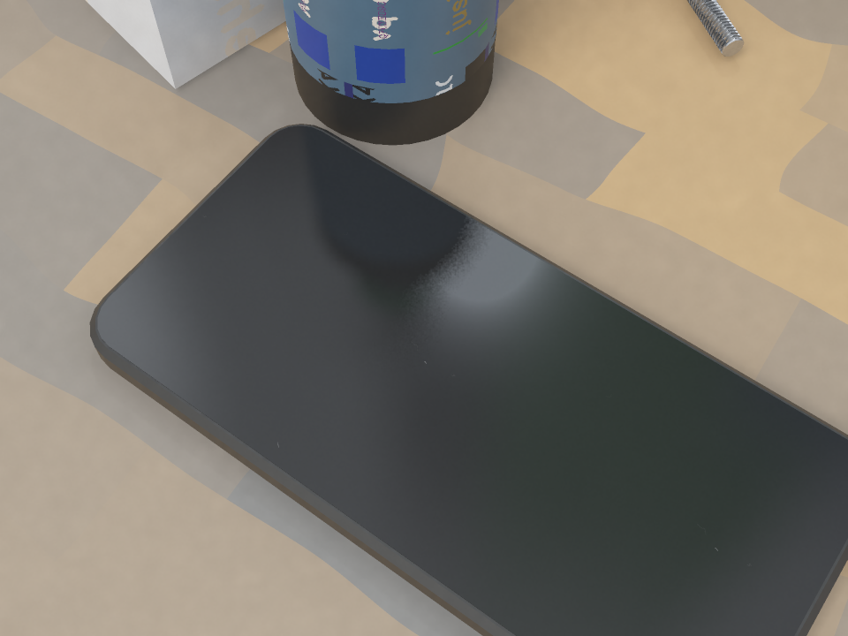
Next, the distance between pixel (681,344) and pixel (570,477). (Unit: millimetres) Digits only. 38
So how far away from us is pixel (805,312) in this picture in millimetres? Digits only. 237
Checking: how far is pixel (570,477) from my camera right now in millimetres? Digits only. 209
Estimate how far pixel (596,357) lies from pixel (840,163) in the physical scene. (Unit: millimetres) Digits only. 84
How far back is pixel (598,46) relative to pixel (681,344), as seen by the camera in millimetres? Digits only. 52
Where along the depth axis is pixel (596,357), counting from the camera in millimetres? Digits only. 222
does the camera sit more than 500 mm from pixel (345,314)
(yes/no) No.
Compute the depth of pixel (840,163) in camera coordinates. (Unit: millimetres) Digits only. 257
